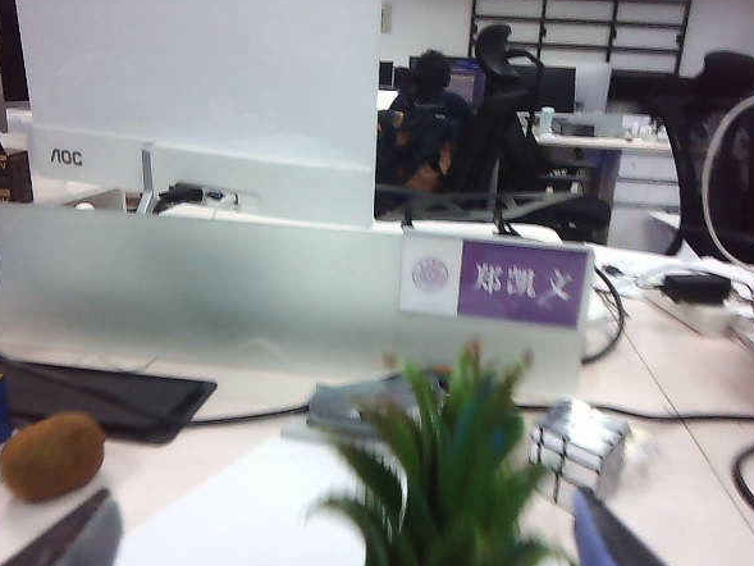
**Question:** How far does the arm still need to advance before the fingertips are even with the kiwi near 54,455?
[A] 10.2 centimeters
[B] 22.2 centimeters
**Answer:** [B] 22.2 centimeters

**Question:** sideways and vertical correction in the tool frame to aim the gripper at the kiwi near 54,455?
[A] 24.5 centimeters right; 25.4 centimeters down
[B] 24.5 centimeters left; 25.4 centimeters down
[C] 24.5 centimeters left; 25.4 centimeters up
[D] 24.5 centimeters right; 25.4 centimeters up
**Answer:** [B] 24.5 centimeters left; 25.4 centimeters down

